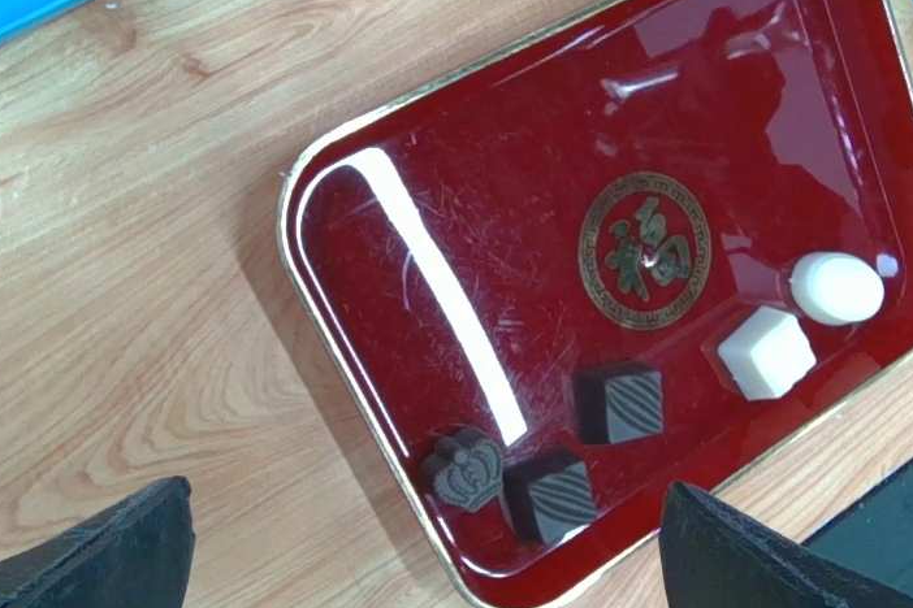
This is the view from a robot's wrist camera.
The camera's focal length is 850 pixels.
Quick check: fingertips to the red tray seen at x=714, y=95, along the approach axis, how far?
Answer: 196 millimetres.
The distance from the gripper fingertips to the dark cube seen at x=548, y=481 is what?
Answer: 136 millimetres.
How far away is the white cube seen at x=766, y=355 from the hand's fingertips?
Answer: 199 millimetres.
